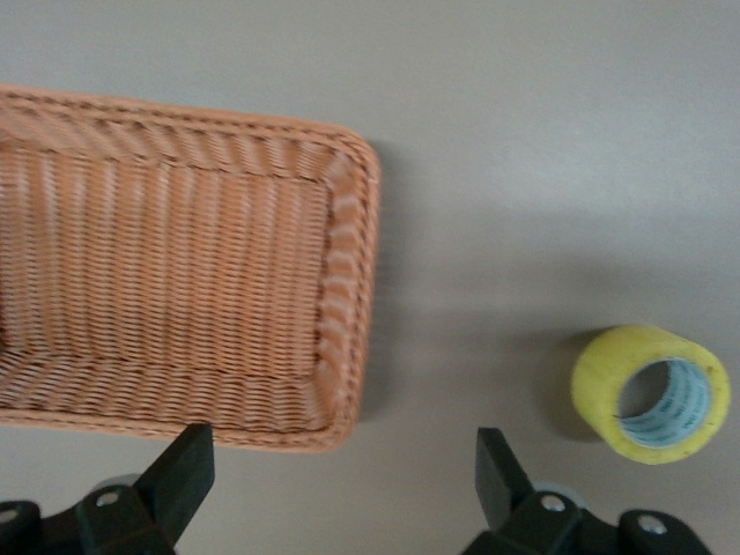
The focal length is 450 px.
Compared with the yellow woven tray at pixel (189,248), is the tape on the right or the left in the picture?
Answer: right
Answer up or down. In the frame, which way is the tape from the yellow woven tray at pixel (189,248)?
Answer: down
